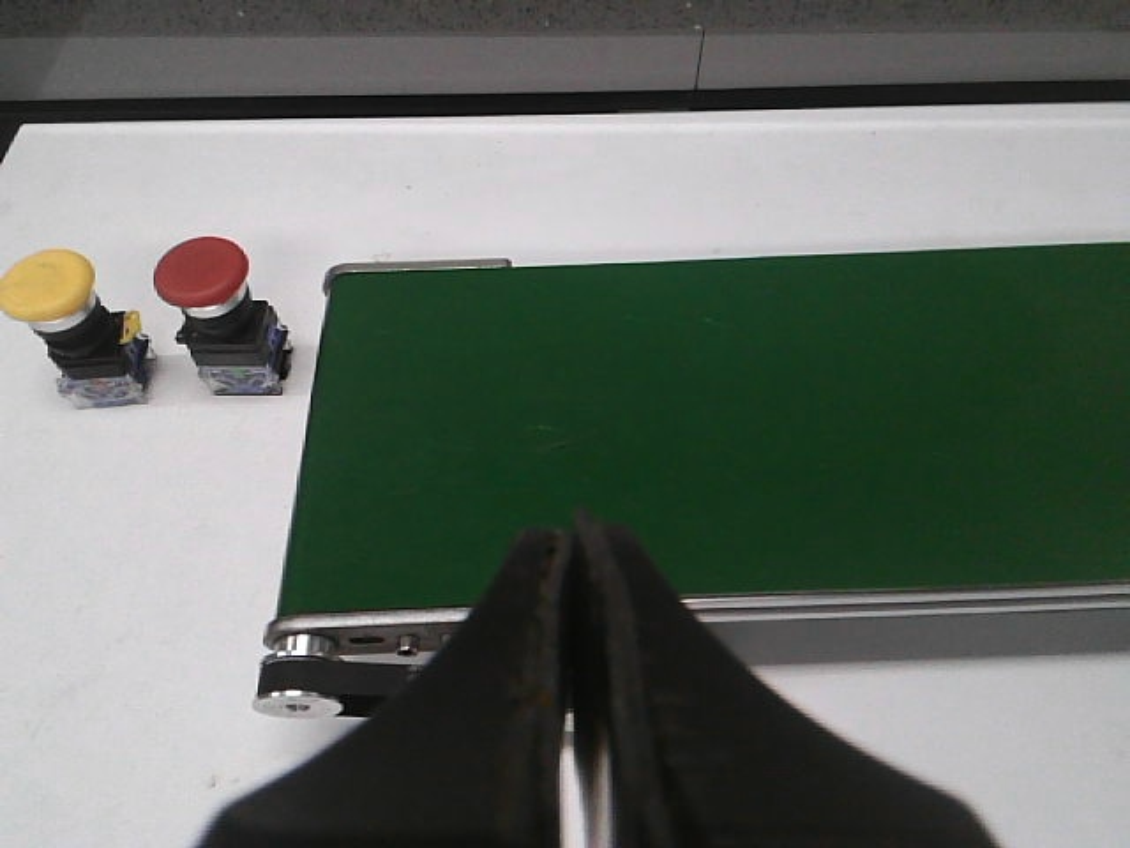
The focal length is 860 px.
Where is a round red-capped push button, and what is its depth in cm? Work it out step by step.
Location: (202, 272)
Edges: (154, 272), (246, 272)
Size in pixels = 246 - 154 = 92 px
Physical size ≈ 3.7 cm
Distance = focal length · physical size / size in pixels = 860 · 3.7 / 92 = 34.6 cm
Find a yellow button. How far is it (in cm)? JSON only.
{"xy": [48, 283], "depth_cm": 36.0}
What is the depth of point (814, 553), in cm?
29.3
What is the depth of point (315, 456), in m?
0.320
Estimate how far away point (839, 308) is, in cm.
35.5
